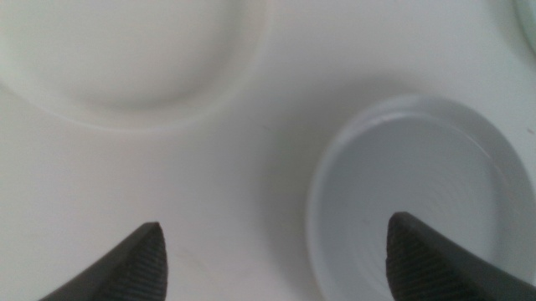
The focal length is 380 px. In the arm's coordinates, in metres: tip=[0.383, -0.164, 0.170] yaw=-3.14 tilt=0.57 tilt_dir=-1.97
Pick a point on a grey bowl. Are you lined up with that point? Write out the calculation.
Grey bowl: at (419, 192)
Where the gripper would land: (230, 225)
Error right in the picture: about 0.139 m
Error up in the picture: about 0.016 m
Picture right, in the arm's axes = (cos(yaw), sin(yaw)) = (cos(-3.14), sin(-3.14)) = (-1.000, -0.002)
Picture up, in the arm's axes = (-sin(yaw), cos(yaw)) = (0.002, -1.000)
Move = error right * picture right + error up * picture up = 0.139 * (-1.000, -0.002) + 0.016 * (0.002, -1.000) = (-0.139, -0.016) m
New position = tip + move = (0.383, -0.164) + (-0.139, -0.016) = (0.244, -0.180) m
Distance to move = sqrt((-0.139)^2 + (-0.016)^2) = 0.140 m
Lined up (within 0.02 m)? 0.140 >= 0.02, so no
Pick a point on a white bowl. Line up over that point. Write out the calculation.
White bowl: at (126, 58)
Where the gripper would land: (230, 225)
Error right in the picture: about -0.063 m
Error up in the picture: about 0.108 m
Picture right, in the arm's axes = (cos(yaw), sin(yaw)) = (cos(-3.14), sin(-3.14)) = (-1.000, -0.002)
Picture up, in the arm's axes = (-sin(yaw), cos(yaw)) = (0.002, -1.000)
Move = error right * picture right + error up * picture up = -0.063 * (-1.000, -0.002) + 0.108 * (0.002, -1.000) = (0.063, -0.108) m
New position = tip + move = (0.383, -0.164) + (0.063, -0.108) = (0.446, -0.272) m
Distance to move = sqrt(0.063^2 + (-0.108)^2) = 0.125 m
Lined up to begin with (within 0.02 m)? 0.125 >= 0.02, so no
